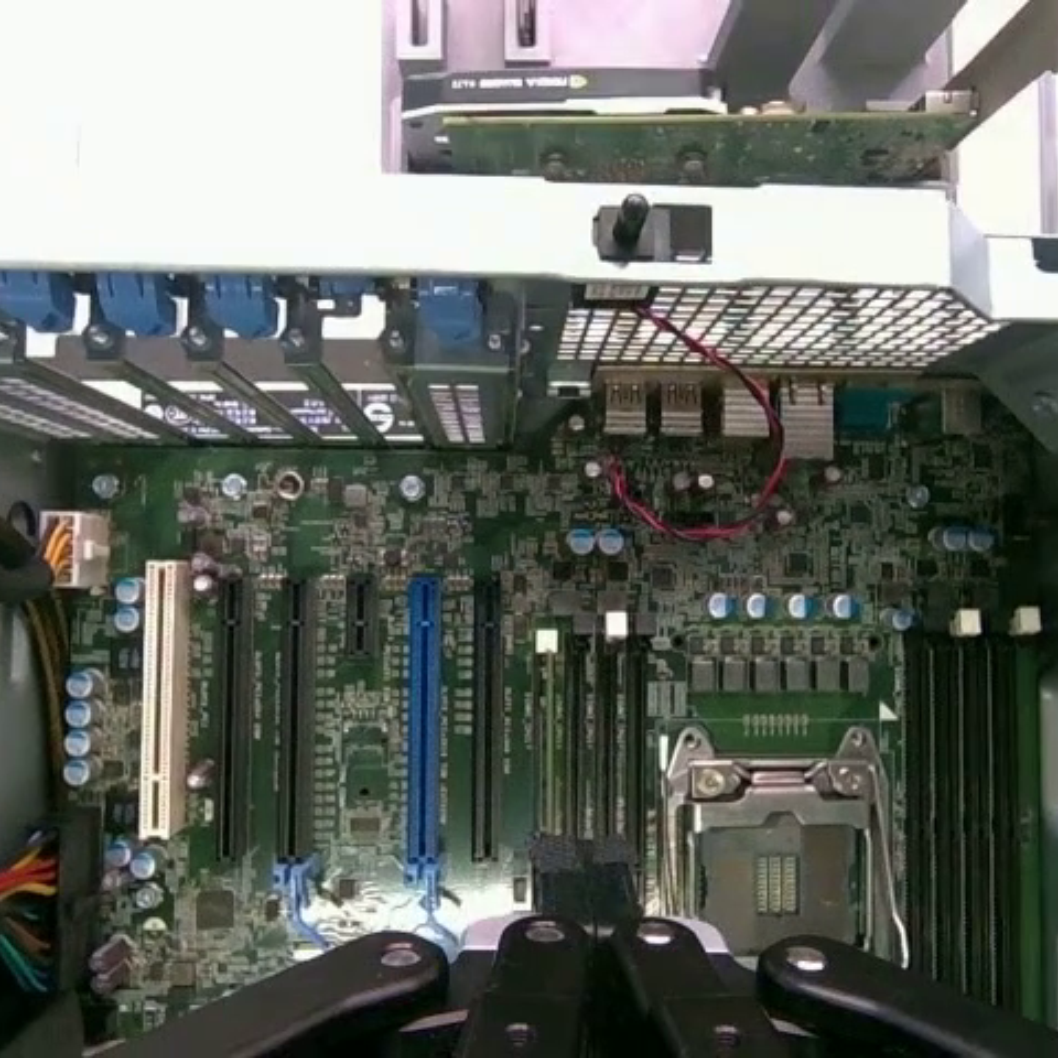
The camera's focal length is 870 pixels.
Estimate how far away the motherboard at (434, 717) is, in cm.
28.6
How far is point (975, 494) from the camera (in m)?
0.30
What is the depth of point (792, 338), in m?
0.23
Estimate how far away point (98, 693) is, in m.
0.28
